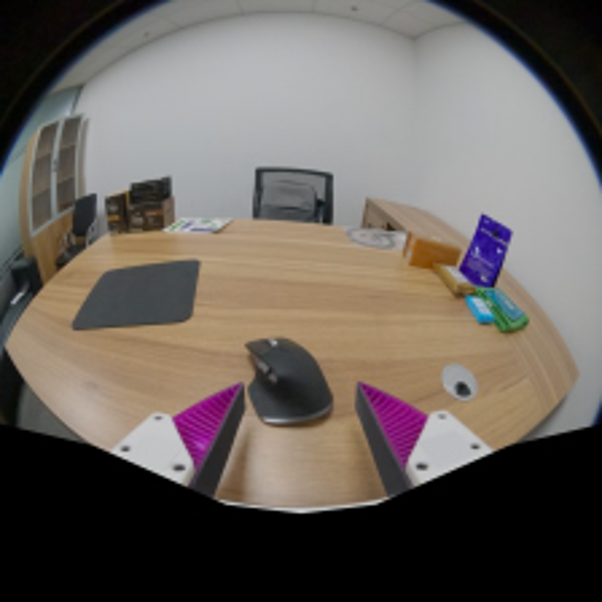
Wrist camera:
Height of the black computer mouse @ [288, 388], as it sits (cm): 4
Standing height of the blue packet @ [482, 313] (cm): 2
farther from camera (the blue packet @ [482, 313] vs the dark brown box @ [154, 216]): dark brown box
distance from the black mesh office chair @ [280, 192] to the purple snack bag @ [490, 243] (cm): 93
